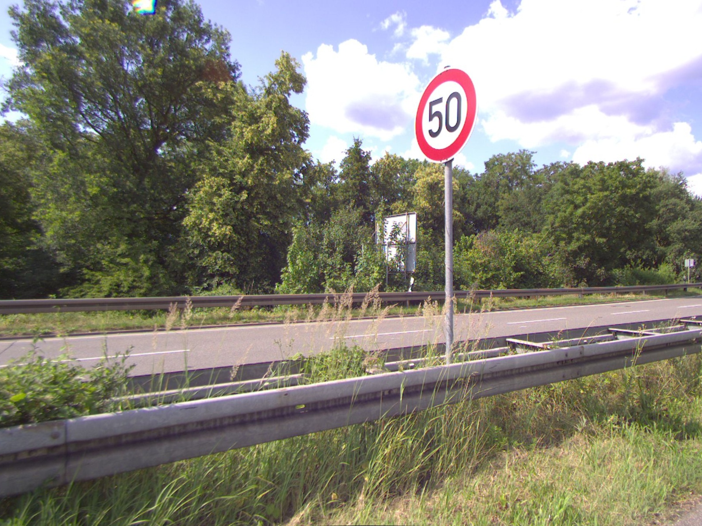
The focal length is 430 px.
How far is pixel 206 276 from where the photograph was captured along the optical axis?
65.4 ft

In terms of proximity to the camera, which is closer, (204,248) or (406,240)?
(406,240)

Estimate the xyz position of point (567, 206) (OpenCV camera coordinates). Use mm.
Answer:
(14429, -3625, 28179)

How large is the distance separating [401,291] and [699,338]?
1145 centimetres

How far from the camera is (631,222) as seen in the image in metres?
29.5

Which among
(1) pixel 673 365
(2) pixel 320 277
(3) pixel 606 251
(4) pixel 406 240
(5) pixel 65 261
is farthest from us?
(3) pixel 606 251

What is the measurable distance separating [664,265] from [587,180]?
11257mm

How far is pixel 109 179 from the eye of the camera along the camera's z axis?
20.7m

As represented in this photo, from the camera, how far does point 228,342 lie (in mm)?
8748

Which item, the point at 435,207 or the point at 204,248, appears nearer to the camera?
the point at 204,248

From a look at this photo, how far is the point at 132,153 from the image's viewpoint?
25403mm

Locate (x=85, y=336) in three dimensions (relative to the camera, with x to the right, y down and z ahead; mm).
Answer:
(-5822, 1566, 9768)

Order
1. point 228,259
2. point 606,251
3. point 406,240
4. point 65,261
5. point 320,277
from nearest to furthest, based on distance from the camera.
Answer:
point 406,240, point 320,277, point 228,259, point 65,261, point 606,251

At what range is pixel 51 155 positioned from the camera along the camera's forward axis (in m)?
18.7

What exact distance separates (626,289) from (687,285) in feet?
33.9

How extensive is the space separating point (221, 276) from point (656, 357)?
17.3 metres

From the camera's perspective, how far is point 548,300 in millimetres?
20262

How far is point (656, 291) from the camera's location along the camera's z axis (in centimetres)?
2732

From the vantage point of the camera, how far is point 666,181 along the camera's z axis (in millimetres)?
39771

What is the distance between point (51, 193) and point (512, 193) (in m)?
46.4

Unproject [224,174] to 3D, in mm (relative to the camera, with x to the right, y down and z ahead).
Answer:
(-5936, -4002, 20679)

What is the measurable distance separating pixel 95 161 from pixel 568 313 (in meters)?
22.8

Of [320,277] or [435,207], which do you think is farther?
[435,207]
